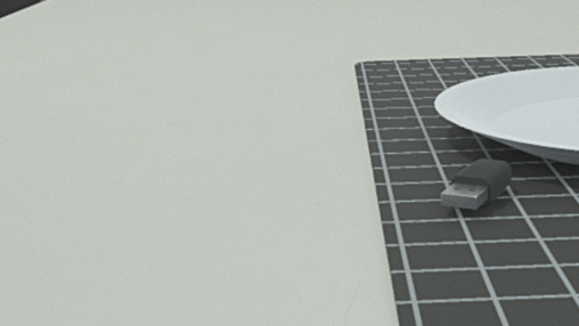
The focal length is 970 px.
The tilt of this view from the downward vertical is 74 degrees.
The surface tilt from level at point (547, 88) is 26 degrees.
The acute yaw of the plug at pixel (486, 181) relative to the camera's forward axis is 31 degrees.
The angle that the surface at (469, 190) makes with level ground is 2 degrees.
